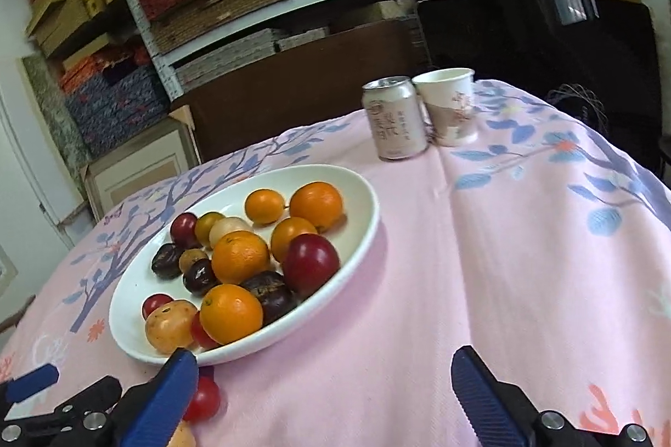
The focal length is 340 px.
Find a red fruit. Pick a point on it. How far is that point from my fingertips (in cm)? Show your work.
Where the fingertips would meet: at (328, 351), depth ≈ 12.9 cm
Red fruit: at (310, 263), depth ≈ 21.2 cm
Forward = object depth − fingertip depth = 21.2 − 12.9 = 8.3 cm
Right of the fingertips ≈ -1.1 cm
Down from the fingertips ≈ -3.3 cm
Straight-line distance = √(forward² + right² + down²) = √(8.3² + (-1.1)² + (-3.3)²) = 9.0 cm
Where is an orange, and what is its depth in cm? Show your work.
Pixel: (230, 313)
Opposite edges: (218, 285), (241, 338)
Apparent span = √((241 − 218)² + (338 − 285)²) = 58 px
Actual span ≈ 3.3 cm
Distance = focal length × actual span / apparent span = 340 × 3.3 / 58 = 19.3 cm
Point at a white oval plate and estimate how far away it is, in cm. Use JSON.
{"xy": [124, 320], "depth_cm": 25.3}
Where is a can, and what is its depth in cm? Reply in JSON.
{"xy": [392, 105], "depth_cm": 33.5}
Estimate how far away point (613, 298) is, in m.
0.144
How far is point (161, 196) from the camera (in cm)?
56.4
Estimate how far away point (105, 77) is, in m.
1.121
